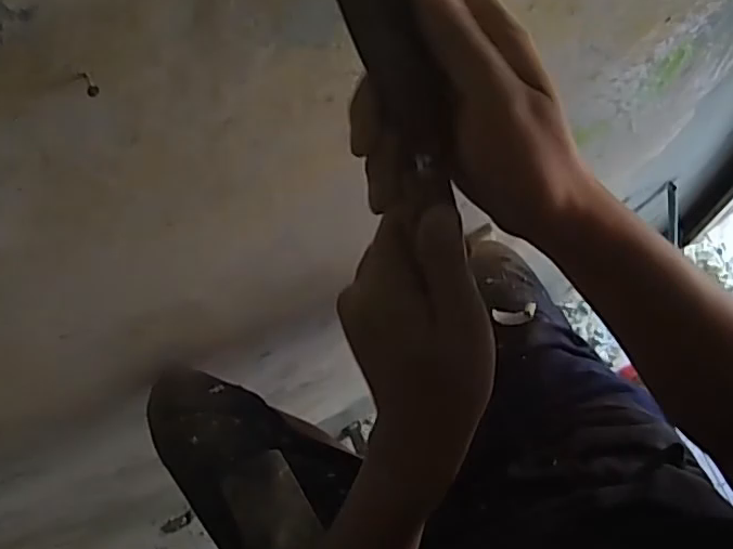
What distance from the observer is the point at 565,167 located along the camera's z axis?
0.276 meters

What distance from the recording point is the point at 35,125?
11.43 inches

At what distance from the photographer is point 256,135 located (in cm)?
40.9

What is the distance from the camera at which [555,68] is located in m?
0.531

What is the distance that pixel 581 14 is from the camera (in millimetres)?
475

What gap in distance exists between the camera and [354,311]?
1.109 ft

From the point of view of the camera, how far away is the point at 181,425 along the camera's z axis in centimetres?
67.6

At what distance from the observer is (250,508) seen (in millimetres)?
593

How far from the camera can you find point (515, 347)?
2.136 ft
